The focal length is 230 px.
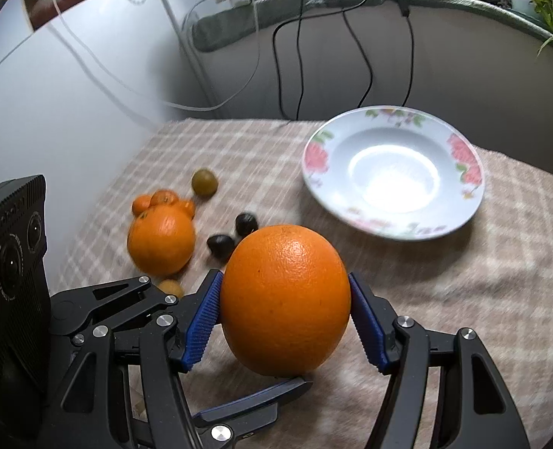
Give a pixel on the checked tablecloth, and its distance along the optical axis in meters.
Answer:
(450, 298), 0.132 meters

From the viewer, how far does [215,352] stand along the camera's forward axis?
160 mm

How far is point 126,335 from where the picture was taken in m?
0.07

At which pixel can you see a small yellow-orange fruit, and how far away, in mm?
(171, 287), 181 mm

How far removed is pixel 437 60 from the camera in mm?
227

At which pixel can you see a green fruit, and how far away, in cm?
(204, 183), 25.4 cm

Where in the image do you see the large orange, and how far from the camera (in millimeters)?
(284, 298), 84 millimeters

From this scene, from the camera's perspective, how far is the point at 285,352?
0.08 meters

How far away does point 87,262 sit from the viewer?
26.6cm

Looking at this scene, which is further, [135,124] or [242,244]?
[135,124]

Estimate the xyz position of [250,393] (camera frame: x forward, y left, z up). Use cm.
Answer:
(13.5, 2.0, -12.2)

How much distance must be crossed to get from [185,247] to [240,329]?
0.13 metres

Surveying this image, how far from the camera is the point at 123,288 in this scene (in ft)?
0.40

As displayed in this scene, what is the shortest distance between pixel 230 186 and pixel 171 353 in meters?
0.23

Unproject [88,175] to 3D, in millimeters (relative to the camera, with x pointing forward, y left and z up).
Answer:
(341, 374, 92)

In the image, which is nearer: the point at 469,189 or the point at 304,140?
the point at 469,189

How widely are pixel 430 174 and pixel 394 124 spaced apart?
75mm

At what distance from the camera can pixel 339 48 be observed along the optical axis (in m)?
0.30

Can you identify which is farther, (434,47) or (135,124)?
(135,124)

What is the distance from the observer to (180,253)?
193mm

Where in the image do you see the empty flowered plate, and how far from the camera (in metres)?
(465, 165), 0.162 metres

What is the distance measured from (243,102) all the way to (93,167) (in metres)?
0.37
